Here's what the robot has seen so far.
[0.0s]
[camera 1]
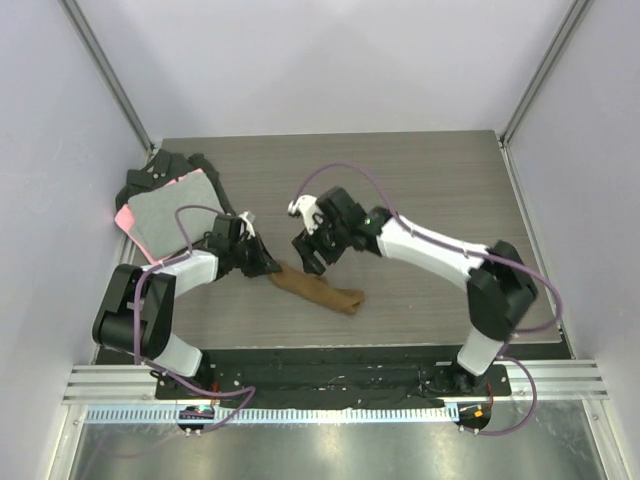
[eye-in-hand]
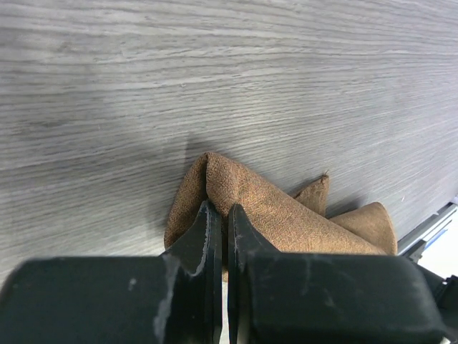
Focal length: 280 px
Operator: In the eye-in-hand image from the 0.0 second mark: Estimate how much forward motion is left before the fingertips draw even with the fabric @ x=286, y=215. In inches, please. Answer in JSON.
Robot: {"value_in": 0.5}
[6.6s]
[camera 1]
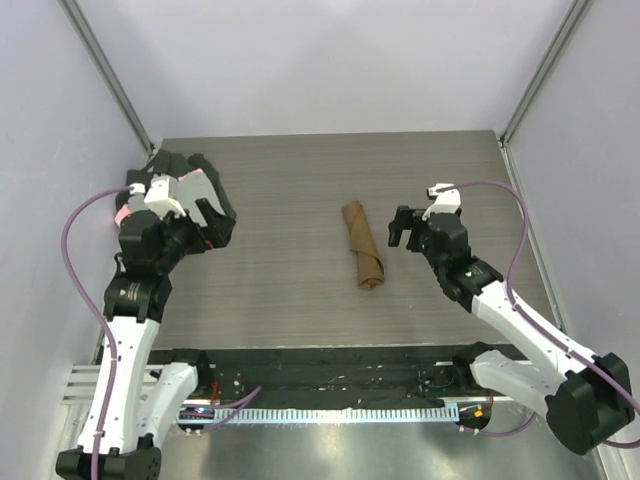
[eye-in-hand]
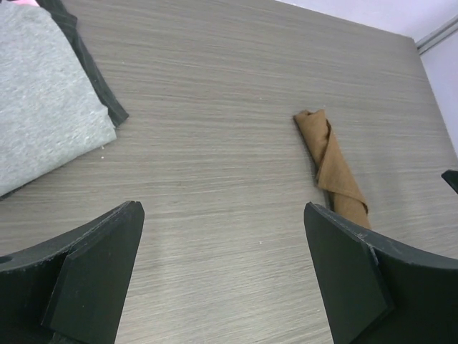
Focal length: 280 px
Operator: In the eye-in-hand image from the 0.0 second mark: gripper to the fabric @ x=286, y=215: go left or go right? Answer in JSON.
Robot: {"value": "right"}
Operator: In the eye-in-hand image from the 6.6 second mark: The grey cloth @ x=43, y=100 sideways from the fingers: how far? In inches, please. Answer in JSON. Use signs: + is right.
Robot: {"right_in": -8.6}
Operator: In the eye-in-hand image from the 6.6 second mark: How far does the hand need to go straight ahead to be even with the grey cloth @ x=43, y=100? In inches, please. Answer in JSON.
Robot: {"value_in": 7.9}
